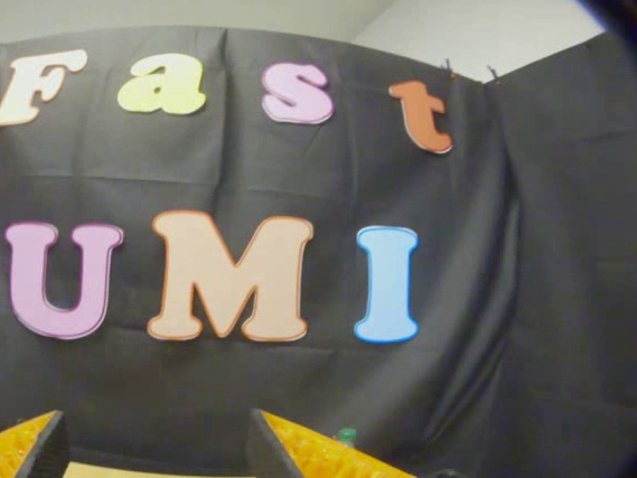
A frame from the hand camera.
**Estimate the real-world distance between pixel (12,418) and pixel (334,358). Report lengths in cm.**
I get 80.0cm.

**How far from the camera would you say pixel (47,261) is (cm)?**
64.9cm.

**Pixel (12,418) or pixel (258,37): which one is nearer the camera?**
Pixel (12,418), it seems.

